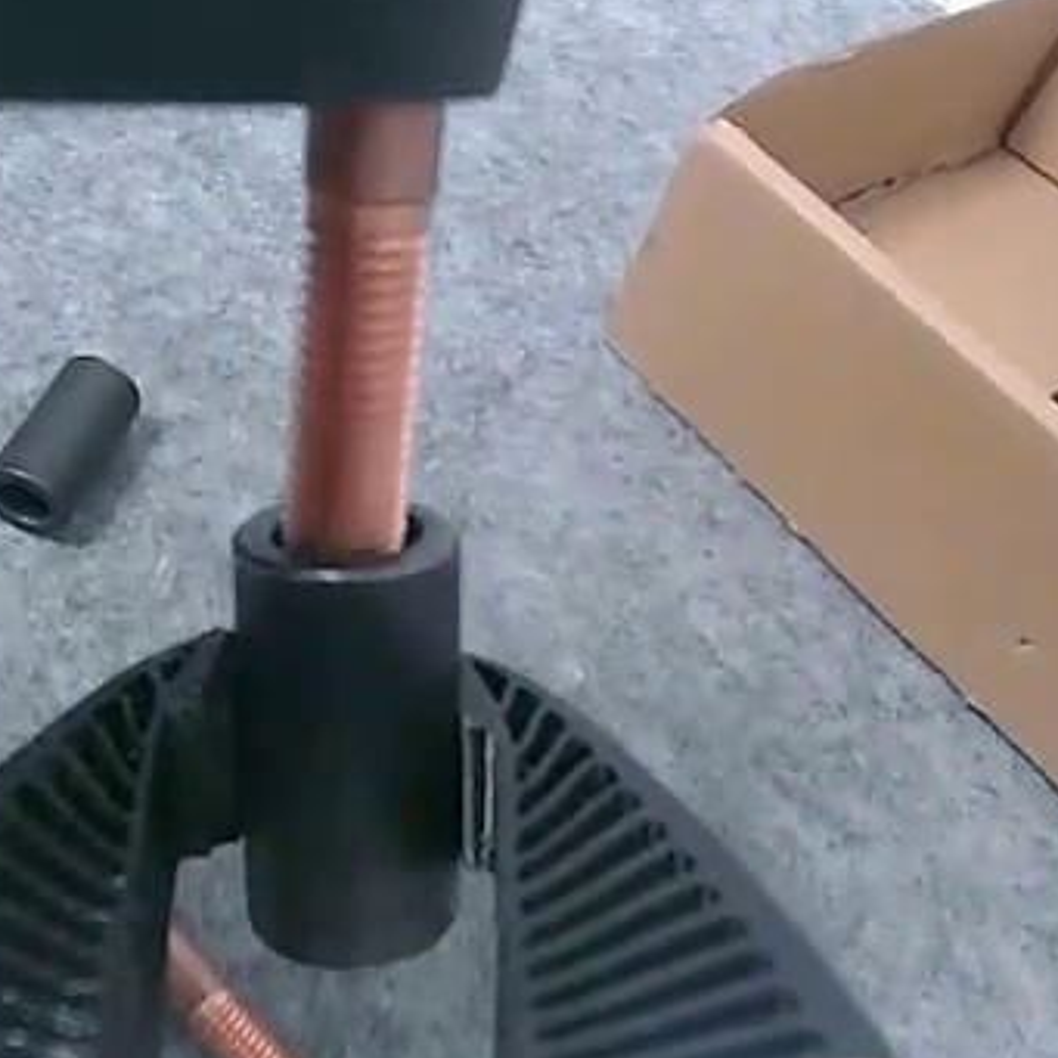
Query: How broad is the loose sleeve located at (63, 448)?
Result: 1.8cm
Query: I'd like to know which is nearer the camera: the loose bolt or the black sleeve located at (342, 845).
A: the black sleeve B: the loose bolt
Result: A: the black sleeve
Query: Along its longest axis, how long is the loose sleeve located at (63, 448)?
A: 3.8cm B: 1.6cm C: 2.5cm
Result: A: 3.8cm
